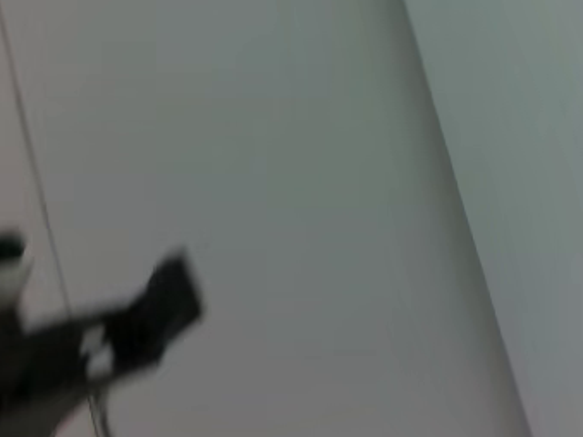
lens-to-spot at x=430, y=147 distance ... 1021 mm
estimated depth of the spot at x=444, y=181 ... 1022 mm
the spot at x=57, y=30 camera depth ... 940 mm
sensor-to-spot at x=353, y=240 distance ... 988 mm
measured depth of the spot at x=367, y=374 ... 974 mm
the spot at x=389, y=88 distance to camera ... 1015 mm
